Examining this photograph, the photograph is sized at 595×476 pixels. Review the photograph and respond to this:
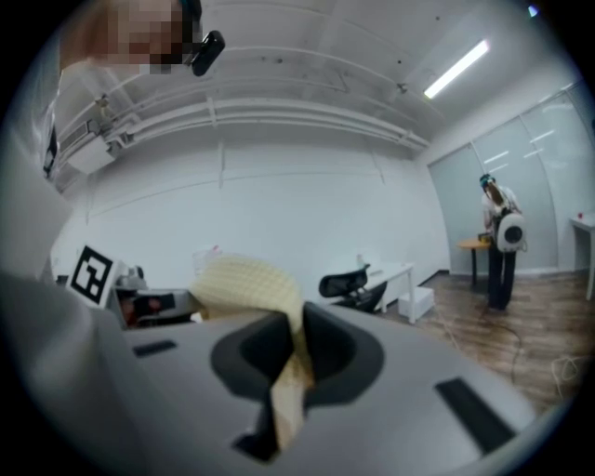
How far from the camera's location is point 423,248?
7.165 feet

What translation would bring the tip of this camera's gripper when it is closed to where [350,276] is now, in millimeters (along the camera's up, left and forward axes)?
(-172, -270, 599)

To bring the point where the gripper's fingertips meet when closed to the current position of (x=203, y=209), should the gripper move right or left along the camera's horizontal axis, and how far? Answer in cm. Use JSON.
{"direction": "left", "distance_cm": 109.3}

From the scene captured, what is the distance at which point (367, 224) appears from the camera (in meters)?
1.881

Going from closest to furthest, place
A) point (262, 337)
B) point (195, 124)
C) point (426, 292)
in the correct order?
point (262, 337) < point (195, 124) < point (426, 292)

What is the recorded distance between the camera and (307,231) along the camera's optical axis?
164.3 centimetres

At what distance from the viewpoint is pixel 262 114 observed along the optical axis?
1.251 metres

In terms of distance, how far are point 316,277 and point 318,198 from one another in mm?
975

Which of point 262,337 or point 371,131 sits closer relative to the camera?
point 262,337

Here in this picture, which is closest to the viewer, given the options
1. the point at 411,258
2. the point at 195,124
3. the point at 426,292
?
the point at 195,124

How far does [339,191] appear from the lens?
1.827 m

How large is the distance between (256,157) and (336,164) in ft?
3.708

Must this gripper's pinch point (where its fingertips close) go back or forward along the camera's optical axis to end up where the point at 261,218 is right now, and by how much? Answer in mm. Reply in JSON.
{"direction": "forward", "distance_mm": 1420}

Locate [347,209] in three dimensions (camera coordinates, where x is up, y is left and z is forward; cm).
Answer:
(33.6, -61.7, 182.1)

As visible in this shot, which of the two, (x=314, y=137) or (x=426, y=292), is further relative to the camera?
(x=314, y=137)

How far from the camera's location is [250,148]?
1.629 meters

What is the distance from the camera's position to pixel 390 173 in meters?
2.174

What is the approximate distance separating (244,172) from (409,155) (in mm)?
3434

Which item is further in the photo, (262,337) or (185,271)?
(185,271)

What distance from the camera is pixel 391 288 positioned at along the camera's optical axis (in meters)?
1.864

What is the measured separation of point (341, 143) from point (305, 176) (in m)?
0.984

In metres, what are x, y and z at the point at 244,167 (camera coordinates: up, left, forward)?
(0.834, 0.718, 1.580)

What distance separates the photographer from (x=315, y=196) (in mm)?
1725

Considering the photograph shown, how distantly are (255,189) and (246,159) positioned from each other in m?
0.467

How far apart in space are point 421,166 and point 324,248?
285.3cm

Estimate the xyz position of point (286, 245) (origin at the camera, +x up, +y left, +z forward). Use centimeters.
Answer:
(-12.9, 16.5, 156.4)

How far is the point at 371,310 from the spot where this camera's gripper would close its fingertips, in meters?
0.883
